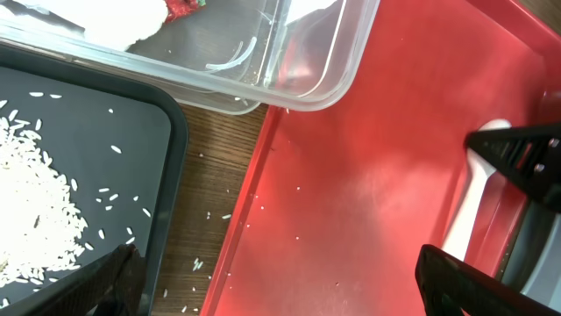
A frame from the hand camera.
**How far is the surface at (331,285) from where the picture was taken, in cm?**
25.1cm.

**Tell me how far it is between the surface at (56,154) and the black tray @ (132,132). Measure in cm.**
4.3cm.

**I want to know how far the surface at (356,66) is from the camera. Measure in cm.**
10.5cm.

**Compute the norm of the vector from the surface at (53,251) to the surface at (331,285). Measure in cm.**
20.9cm.

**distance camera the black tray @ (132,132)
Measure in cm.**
17.8cm.

